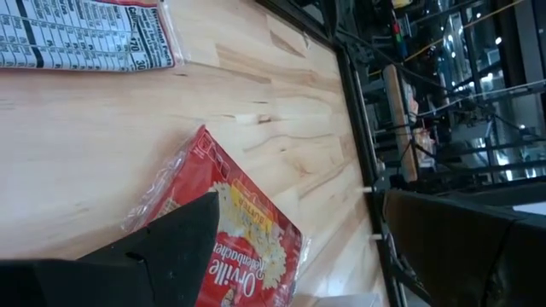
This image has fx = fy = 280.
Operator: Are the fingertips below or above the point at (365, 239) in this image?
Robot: The fingertips appear above the point at (365, 239) in the image.
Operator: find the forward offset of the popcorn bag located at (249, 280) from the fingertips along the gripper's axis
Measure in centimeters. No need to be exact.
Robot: For the fingertips to be even with the popcorn bag located at (249, 280), the arm must advance 8 cm.
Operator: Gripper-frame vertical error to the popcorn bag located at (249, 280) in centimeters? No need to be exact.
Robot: To line the gripper up with the popcorn bag located at (249, 280) in its own frame, it must move 12 cm down.
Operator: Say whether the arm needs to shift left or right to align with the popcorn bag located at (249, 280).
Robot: Relative to the end effector, the popcorn bag located at (249, 280) falls on the left.
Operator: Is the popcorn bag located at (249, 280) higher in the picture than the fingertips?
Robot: No.
